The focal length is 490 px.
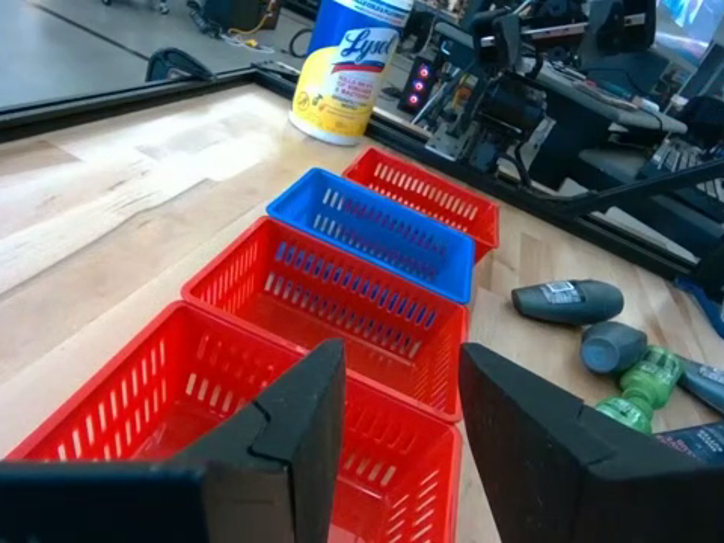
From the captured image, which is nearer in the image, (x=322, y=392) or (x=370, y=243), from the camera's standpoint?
(x=322, y=392)

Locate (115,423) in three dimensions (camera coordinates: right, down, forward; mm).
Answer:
(-113, 70, 222)

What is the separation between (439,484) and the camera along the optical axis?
236mm

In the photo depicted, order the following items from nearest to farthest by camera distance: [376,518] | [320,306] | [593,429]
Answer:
[593,429] < [376,518] < [320,306]

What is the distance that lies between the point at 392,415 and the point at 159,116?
1.583ft

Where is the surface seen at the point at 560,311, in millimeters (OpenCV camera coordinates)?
(192, 39, 472)

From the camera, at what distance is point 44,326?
11.86 inches

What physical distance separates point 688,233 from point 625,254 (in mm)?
190

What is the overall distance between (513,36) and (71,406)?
607mm

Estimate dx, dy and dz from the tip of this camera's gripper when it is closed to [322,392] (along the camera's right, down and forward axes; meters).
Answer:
(-0.016, -0.001, -0.031)

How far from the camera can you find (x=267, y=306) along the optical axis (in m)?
0.370

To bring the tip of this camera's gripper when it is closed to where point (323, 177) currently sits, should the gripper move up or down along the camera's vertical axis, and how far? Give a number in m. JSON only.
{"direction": "up", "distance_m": 0.105}

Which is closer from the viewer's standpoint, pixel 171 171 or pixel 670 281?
pixel 171 171

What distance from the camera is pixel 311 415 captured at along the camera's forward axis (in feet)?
0.229

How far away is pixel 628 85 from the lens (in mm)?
1194

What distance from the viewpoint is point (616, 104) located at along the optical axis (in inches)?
43.01

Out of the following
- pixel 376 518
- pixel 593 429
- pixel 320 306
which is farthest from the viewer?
pixel 320 306

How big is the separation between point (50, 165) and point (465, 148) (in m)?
0.538

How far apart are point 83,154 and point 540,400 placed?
0.495 metres

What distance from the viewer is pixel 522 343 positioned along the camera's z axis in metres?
0.448

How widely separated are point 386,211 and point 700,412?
349mm

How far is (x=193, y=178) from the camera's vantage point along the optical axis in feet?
1.548

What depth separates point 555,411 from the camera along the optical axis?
0.072 meters

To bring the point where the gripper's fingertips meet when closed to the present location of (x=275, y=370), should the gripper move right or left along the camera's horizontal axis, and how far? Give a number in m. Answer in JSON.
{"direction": "left", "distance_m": 0.056}

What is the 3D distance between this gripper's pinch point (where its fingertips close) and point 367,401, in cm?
15.8

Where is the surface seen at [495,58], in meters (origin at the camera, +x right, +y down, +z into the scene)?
(0.169, -0.271, 0.622)

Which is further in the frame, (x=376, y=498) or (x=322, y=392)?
(x=376, y=498)
